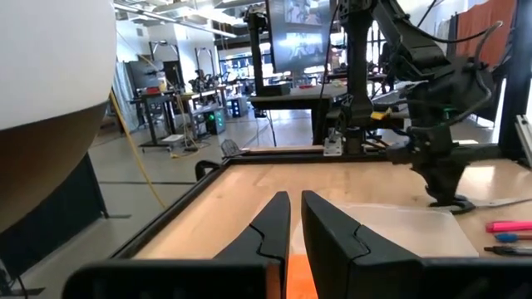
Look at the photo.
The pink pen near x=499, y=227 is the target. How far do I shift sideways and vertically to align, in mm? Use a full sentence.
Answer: Pointing the fingers straight at the pink pen near x=499, y=227 calls for a shift of 332 millimeters to the right and 183 millimeters down.
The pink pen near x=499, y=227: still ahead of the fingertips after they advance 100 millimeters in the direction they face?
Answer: Yes
